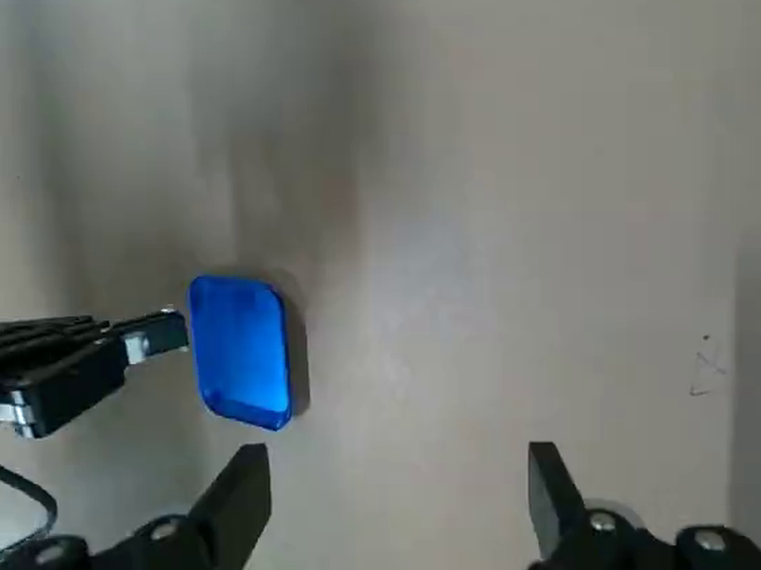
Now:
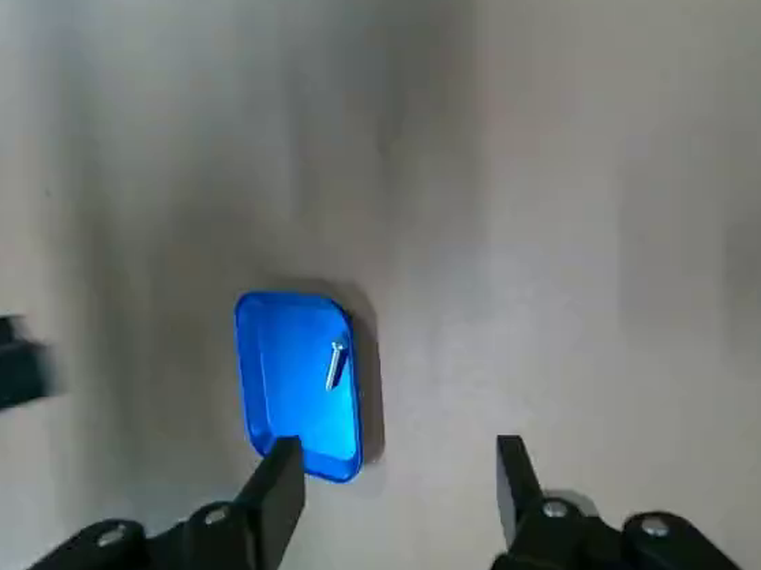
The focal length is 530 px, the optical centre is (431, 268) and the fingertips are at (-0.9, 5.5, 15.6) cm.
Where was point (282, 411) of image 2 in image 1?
[229, 374]
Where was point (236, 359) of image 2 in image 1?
[190, 331]
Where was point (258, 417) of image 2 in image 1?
[209, 381]
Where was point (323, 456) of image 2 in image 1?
[259, 408]
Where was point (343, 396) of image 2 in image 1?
[276, 363]
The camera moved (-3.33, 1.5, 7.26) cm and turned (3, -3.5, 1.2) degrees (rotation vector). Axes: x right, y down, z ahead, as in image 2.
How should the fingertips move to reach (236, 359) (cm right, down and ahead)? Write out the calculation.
Match in image 1: (190, 331)
Lens distortion: small
Without the rotation = (190, 331) rotated by (-3, 3.5, -1.2) degrees = (228, 362)
Parallax in x = 228 − 236 = -8 px, too small to triangulate
Depth ≈ 32.7 cm
Right of the camera = (x − centre x) × depth / focal length = (236 − 431) × 32.7 / 530 = -12.0 cm
Down from the camera = (y − centre y) × depth / focal length = (359 − 268) × 32.7 / 530 = 5.6 cm
Offset = (right, down, depth) − fingertips = (-12.0, 5.6, 32.7) − (-0.9, 5.5, 15.6) = (-11.1, 0.1, 17.1) cm
Between the fingers? no
